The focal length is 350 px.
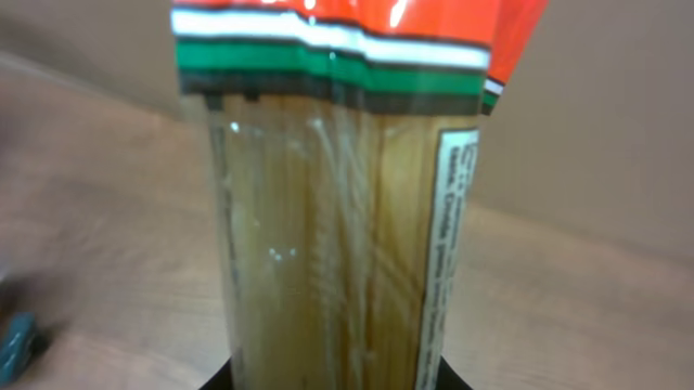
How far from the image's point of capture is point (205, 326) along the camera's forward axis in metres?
0.48

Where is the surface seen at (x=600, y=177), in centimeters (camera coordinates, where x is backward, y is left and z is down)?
(-50.6, -37.2, -2.4)

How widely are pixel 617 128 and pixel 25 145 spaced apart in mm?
894

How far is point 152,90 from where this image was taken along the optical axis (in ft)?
2.10

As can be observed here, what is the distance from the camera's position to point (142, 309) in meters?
0.48

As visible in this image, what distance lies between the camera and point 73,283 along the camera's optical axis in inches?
19.17

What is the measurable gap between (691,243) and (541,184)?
0.27 meters

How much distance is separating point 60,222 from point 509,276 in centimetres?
69.9

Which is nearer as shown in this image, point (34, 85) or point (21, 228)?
point (21, 228)

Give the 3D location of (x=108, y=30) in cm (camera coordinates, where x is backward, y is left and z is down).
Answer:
(-54.8, 37.0, -25.6)

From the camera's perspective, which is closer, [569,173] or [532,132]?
[532,132]

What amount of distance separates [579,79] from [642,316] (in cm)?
40.6

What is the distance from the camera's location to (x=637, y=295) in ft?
1.84

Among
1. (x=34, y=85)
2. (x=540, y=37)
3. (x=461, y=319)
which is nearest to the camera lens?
(x=540, y=37)

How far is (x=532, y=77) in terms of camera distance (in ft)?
1.34

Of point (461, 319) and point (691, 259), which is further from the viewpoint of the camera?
point (691, 259)

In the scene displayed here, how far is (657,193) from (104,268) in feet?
2.64

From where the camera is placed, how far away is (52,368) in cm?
43.5

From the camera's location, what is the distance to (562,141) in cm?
47.4

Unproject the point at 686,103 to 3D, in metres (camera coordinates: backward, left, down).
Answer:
(-0.385, -0.378, -0.099)

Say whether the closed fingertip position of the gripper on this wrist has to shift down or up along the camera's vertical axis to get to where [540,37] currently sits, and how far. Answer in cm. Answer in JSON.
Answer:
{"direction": "up", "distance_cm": 20.0}

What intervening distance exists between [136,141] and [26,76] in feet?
0.91

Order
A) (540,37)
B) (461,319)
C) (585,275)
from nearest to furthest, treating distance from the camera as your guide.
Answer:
(540,37)
(461,319)
(585,275)

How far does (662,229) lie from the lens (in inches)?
22.10

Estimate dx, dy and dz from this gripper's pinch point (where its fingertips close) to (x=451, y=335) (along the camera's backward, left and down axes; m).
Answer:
(-0.408, -0.155, 0.169)

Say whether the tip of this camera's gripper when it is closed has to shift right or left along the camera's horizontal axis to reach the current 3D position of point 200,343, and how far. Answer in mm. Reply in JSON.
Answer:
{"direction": "left", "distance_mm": 191}

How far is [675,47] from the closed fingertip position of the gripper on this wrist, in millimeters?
444
